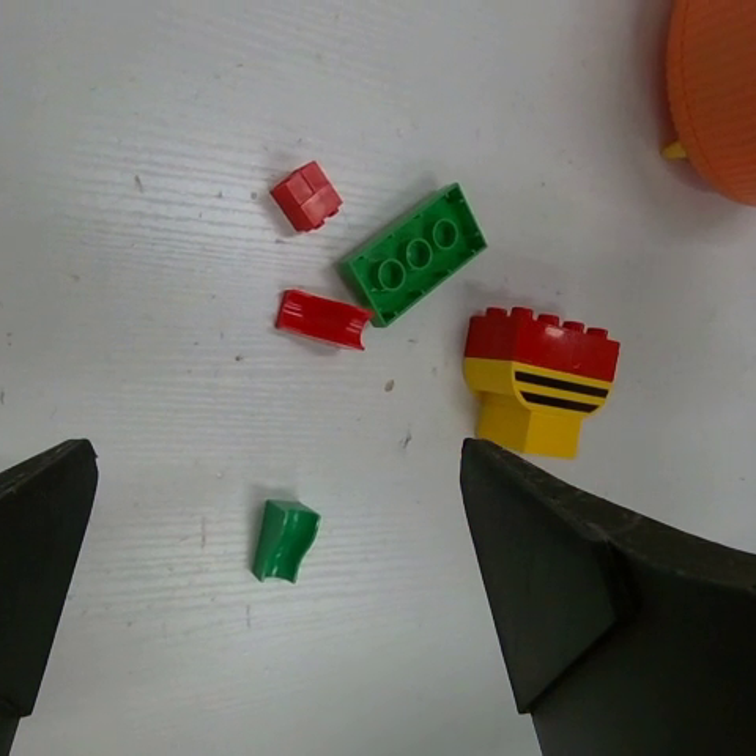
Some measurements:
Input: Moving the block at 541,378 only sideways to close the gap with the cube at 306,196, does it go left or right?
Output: left
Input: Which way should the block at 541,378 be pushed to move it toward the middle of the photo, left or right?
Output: left
